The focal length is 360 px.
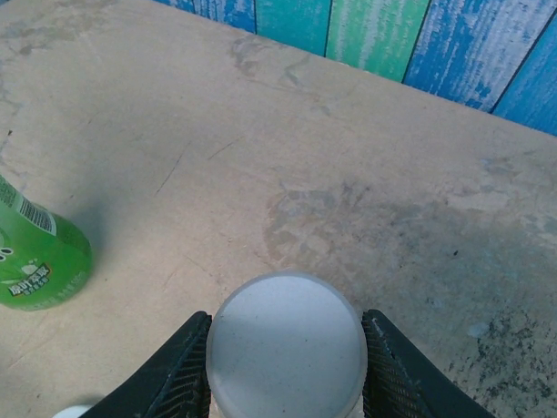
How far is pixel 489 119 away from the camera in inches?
13.34

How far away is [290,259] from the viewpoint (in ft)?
0.887

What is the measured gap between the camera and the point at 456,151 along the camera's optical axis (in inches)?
12.60

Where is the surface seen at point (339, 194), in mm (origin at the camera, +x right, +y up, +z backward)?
(52, 12, -300)

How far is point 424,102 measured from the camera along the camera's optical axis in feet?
1.160

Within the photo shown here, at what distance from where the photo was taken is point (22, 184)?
31.4cm

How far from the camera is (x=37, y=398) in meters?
0.226

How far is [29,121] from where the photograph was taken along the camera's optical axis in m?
0.354

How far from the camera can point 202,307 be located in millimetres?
253

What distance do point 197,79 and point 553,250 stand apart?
0.359 meters

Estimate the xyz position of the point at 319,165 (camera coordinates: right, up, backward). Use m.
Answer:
(0.037, 0.039, -0.316)

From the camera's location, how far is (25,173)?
32.0 cm

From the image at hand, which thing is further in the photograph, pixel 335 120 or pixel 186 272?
pixel 335 120

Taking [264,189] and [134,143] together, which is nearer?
[264,189]

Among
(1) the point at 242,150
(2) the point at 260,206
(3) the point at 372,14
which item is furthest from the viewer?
(3) the point at 372,14

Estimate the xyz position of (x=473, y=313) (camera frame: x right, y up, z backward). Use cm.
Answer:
(13.6, -7.3, -24.5)

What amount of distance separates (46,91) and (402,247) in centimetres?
38.9

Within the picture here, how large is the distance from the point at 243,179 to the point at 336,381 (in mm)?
242

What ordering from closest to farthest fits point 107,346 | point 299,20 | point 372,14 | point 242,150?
1. point 107,346
2. point 242,150
3. point 372,14
4. point 299,20

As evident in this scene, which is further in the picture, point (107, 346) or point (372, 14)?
point (372, 14)

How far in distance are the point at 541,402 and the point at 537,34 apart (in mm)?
281

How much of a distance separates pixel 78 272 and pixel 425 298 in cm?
24.6

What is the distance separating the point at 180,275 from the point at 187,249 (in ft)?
0.071
